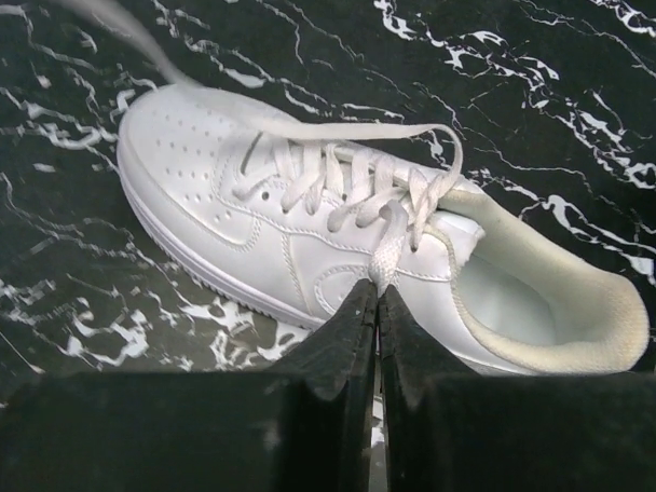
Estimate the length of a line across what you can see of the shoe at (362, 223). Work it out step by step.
Actual size ≈ 27.2 cm
Opposite edges: (120, 126), (647, 338)
Apparent size = √((647 - 120)² + (338 - 126)²) = 568 px
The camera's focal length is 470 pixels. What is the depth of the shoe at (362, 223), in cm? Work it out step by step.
Distance = focal length × actual size / apparent size = 470 × 27.2 / 568 = 22.5 cm
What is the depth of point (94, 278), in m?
0.26
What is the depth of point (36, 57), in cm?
29.1
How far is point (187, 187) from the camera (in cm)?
23.4
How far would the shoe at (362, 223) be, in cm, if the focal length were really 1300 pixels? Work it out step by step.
Distance = focal length × actual size / apparent size = 1300 × 27.2 / 568 = 62.3 cm
